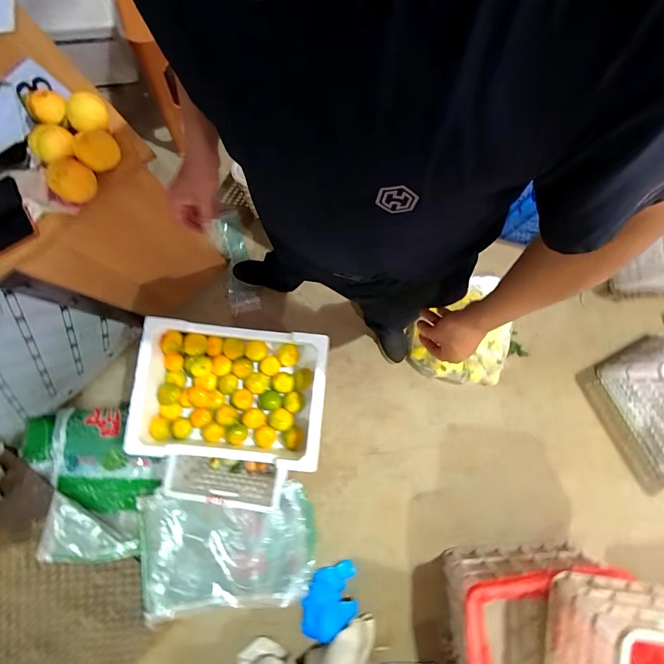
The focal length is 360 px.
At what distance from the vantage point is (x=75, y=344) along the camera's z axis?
1.110m

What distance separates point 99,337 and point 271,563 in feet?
3.113

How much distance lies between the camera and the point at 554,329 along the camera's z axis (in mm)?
1422

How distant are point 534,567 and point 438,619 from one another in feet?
1.261

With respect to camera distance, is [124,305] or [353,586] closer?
[124,305]

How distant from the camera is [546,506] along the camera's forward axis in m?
1.302

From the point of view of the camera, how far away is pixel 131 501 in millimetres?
1245

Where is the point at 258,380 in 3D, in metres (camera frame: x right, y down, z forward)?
(-0.209, 0.137, 1.038)

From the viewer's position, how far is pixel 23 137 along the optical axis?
2.426ft

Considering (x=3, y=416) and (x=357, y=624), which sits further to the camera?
(x=357, y=624)

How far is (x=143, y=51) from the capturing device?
1090 millimetres

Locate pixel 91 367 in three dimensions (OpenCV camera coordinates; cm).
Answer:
(-82.3, 12.0, 124.2)

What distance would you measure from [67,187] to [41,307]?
38.8 centimetres

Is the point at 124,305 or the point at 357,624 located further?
the point at 357,624

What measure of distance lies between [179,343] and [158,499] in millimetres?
608

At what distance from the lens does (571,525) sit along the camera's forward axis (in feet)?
4.221

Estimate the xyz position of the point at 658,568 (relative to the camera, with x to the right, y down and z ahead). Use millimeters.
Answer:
(1127, 818, 1254)

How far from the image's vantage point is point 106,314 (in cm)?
114.6

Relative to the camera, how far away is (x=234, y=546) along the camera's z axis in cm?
126.9

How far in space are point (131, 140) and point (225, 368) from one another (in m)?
0.591

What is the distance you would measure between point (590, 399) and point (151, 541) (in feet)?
5.363
